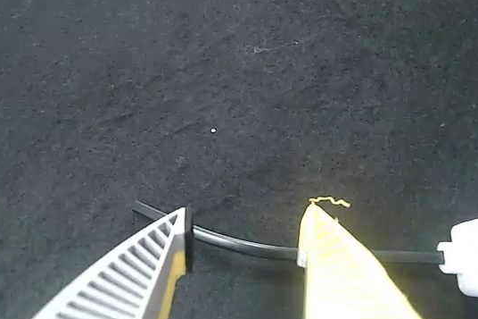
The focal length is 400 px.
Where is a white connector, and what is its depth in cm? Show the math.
Pixel: (473, 251)
Edge pixels: (469, 221), (469, 295)
Size in the image = 295 - 221 = 74 px
Real size: about 2.7 cm
Distance = focal length * real size / size in the image = 400 * 2.7 / 74 = 14.6 cm
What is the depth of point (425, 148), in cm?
18.2
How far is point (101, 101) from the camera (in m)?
0.208
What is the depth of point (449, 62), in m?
0.195
